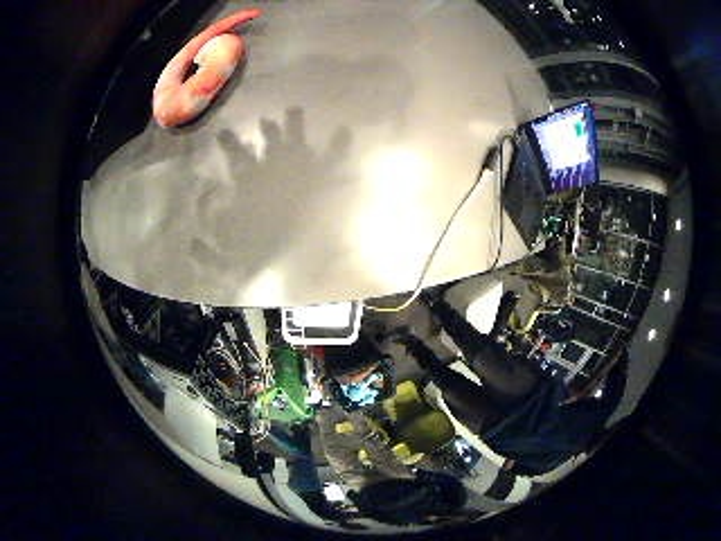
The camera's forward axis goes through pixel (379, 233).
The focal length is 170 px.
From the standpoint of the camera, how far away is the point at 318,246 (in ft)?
0.598

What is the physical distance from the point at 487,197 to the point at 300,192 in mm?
336

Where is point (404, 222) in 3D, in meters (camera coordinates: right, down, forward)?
(0.029, -0.005, 0.228)

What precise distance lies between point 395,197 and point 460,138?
0.164 meters

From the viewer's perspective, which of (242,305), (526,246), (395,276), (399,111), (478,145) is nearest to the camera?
(242,305)

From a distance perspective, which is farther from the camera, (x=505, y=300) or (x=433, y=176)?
(x=505, y=300)

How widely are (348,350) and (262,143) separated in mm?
1227

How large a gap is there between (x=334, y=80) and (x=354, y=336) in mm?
999

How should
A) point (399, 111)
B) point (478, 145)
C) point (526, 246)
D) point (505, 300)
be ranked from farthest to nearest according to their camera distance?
1. point (505, 300)
2. point (526, 246)
3. point (478, 145)
4. point (399, 111)

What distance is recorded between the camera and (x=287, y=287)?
173mm

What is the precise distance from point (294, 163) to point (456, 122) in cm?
25.5

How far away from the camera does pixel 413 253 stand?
24.5 centimetres

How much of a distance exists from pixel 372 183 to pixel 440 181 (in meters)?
0.111

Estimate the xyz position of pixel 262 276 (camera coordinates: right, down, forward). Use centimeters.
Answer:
(-13.4, 5.6, 15.8)

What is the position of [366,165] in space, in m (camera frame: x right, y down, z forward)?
(-0.020, -0.070, 0.190)

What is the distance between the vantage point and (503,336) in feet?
5.519

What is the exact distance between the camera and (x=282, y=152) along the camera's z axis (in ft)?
0.486

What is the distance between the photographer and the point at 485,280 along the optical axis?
3.908 ft

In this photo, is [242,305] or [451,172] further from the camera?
[451,172]

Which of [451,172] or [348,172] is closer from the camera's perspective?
[348,172]

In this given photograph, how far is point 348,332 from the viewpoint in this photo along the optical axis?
2.670 feet

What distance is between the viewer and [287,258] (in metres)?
0.168

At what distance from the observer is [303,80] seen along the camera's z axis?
0.138 m
